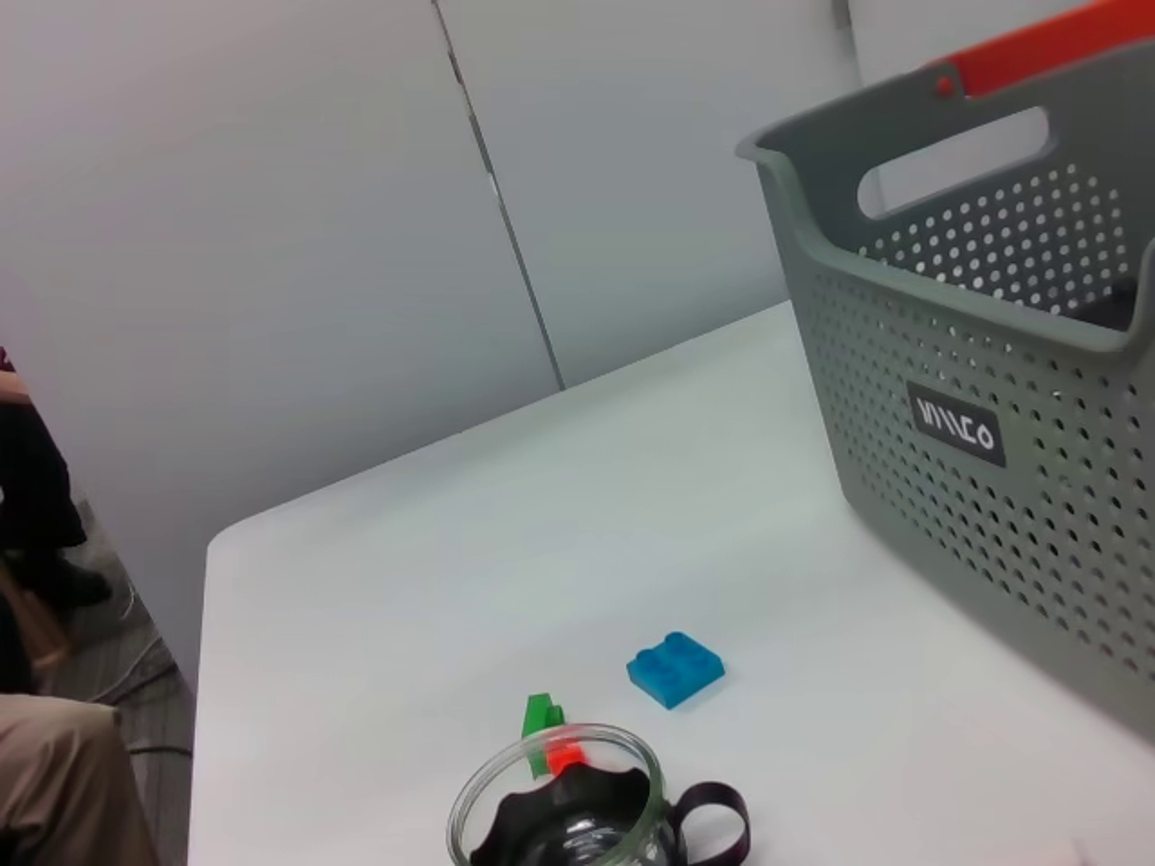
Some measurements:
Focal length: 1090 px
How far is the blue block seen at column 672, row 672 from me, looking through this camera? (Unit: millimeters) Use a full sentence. From the lens, the blue block seen at column 672, row 672 is about 487 mm away.
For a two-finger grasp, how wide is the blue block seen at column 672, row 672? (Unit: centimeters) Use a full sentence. To grasp the blue block seen at column 672, row 672, the gripper must open about 3.3 cm.
